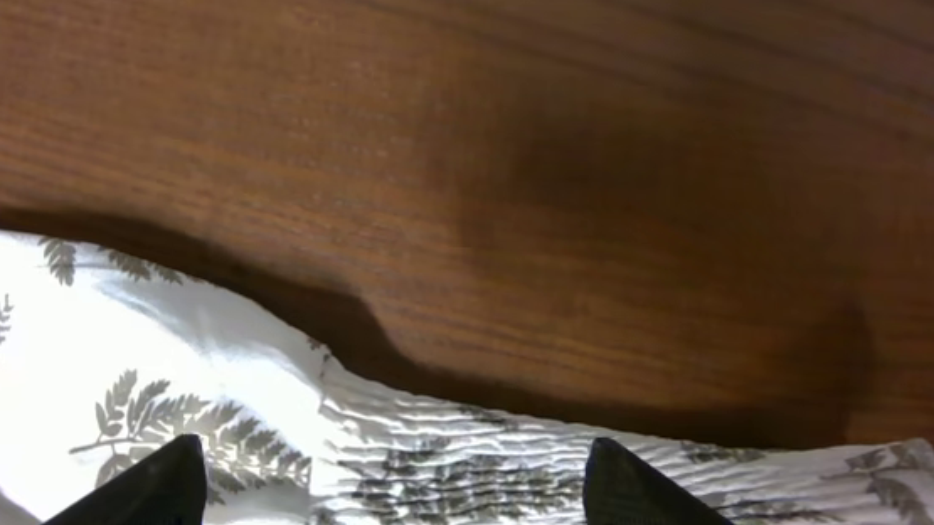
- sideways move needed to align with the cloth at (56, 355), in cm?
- 12.4 centimeters left
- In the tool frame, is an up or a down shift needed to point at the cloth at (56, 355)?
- down
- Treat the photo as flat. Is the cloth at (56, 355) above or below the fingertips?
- above
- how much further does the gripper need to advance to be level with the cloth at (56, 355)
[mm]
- 97 millimeters
